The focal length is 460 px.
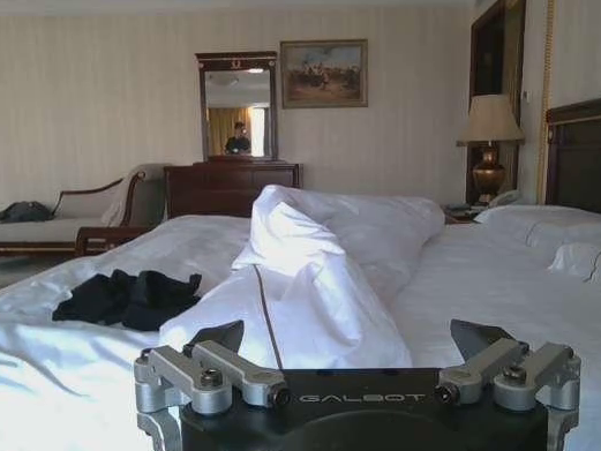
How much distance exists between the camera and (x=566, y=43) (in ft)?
7.711

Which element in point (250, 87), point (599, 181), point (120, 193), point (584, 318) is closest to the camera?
point (584, 318)

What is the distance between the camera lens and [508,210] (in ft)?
7.185

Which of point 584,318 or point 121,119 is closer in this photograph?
point 584,318

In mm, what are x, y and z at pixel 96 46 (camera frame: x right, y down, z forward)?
(-1890, -1659, 4290)

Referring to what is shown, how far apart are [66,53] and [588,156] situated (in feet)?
14.387

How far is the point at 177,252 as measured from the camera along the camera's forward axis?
63.49 inches

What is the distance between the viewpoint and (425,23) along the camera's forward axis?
404.7 cm

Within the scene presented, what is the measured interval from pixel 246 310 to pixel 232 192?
3307mm

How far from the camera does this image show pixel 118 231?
2.482m

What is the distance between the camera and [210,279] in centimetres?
130.8

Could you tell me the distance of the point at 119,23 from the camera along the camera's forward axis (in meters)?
4.244

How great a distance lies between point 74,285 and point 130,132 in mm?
3451

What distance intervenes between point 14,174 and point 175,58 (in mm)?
1960

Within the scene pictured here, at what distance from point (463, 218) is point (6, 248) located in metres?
3.645

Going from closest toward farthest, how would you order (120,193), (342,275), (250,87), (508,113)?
(342,275), (508,113), (120,193), (250,87)

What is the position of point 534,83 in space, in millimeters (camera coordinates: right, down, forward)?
(1458, -885, 2745)

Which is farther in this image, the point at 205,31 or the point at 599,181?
the point at 205,31

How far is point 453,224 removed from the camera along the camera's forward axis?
2390 millimetres

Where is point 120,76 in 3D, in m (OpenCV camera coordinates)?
(-1.677, -1.390, 4.315)

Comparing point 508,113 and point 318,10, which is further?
point 318,10

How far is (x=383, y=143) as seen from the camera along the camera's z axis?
4.237 metres

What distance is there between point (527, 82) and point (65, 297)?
287.6 centimetres
